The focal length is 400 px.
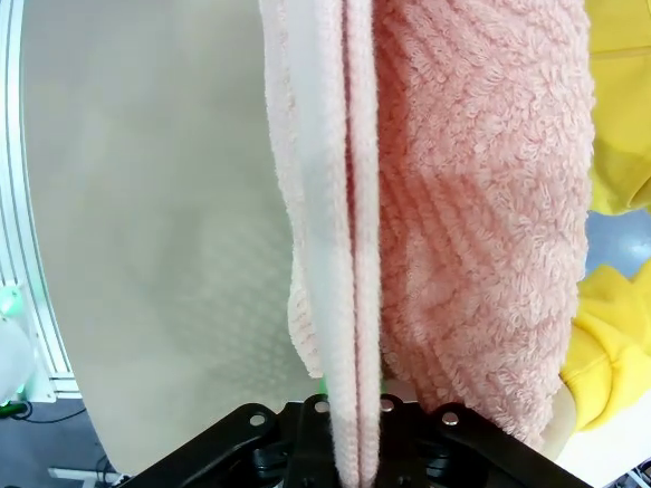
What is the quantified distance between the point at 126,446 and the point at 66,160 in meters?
0.434

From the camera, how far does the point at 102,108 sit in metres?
0.404

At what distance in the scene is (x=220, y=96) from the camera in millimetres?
429

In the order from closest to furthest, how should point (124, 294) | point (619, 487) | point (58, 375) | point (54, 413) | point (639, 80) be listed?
point (639, 80) < point (124, 294) < point (58, 375) < point (54, 413) < point (619, 487)

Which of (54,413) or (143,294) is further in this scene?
(54,413)

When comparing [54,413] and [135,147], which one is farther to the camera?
[54,413]

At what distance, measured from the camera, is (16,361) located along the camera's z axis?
534 mm

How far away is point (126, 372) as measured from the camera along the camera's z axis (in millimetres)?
495

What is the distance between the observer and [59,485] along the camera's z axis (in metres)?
1.585

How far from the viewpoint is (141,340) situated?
1.599 ft

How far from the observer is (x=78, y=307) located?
1.505ft

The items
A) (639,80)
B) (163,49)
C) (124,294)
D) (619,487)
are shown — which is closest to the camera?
(639,80)

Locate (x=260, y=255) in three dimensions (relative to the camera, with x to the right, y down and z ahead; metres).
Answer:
(-0.079, 0.013, 0.488)

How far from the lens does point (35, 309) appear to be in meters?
0.578

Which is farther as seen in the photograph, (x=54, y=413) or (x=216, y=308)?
(x=54, y=413)

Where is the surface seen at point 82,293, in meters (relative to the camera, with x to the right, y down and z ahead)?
(-0.316, 0.062, 0.455)

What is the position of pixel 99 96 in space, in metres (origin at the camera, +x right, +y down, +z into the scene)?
(-0.264, -0.173, 0.399)

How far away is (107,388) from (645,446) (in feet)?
4.897

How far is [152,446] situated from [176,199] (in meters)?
0.387

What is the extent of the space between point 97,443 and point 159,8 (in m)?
1.935

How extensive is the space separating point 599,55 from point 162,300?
0.571 m

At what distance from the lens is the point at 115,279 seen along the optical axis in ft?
1.509

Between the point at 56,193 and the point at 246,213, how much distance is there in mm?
245
